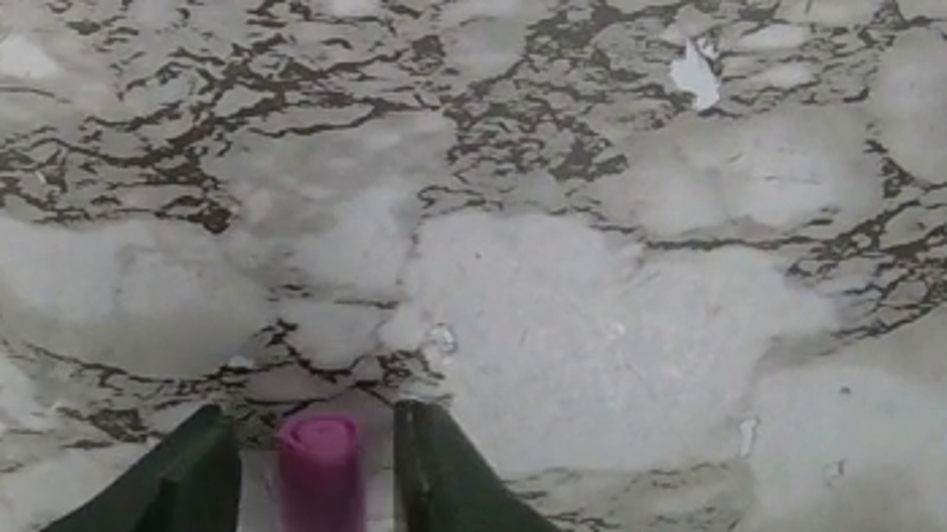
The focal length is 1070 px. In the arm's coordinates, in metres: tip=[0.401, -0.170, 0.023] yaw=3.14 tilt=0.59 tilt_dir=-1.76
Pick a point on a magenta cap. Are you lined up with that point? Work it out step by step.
Magenta cap: at (321, 470)
Spot straight below the gripper: (313, 426)
Gap right in the picture ≈ 0.000 m
Gap up in the picture ≈ -0.005 m
Picture right, in the arm's axes = (cos(yaw), sin(yaw)) = (cos(3.14), sin(3.14)) = (-1.000, 0.002)
Picture up, in the arm's axes = (-sin(yaw), cos(yaw)) = (-0.002, -1.000)
Move = gap right · picture right + gap up · picture up = 0.000 · (-1.000, 0.002) + (-0.005) · (-0.002, -1.000) = (0.000, 0.005) m
Goal = tip + move = (0.401, -0.170) + (0.000, 0.005) = (0.401, -0.165) m
Length of the move = √(0.000² + 0.005²) = 0.005 m
Lined up (within 0.02 m)? 0.005 < 0.02, so yes
